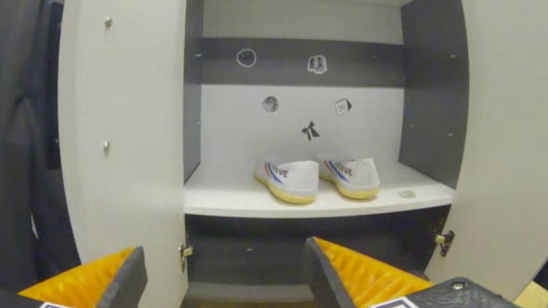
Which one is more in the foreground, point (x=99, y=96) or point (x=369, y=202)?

Point (x=99, y=96).

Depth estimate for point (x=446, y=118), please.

Around 57 centimeters.

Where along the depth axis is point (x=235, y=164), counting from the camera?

Around 77 centimeters.

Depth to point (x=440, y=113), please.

Around 59 centimeters.

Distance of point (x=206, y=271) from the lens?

Around 69 centimeters.

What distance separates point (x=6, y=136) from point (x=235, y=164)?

Around 86 centimeters.

